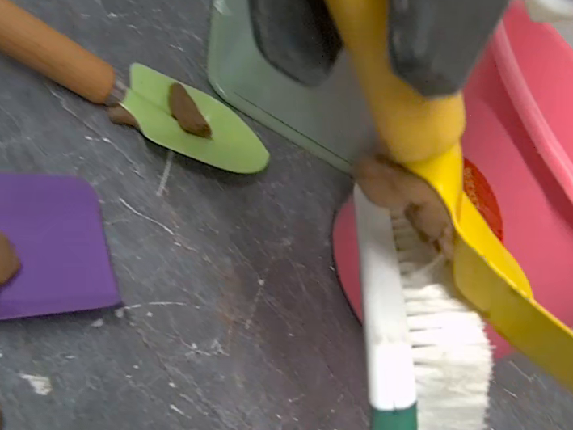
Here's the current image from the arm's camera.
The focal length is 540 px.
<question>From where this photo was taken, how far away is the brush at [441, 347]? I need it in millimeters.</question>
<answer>109 mm</answer>
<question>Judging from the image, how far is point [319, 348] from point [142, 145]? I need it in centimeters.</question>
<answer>15.7 cm</answer>
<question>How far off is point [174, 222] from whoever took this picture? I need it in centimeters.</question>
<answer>33.6 cm</answer>
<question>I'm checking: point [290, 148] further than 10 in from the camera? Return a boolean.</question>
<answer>true</answer>
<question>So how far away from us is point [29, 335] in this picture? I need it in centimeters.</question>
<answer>25.4 cm</answer>
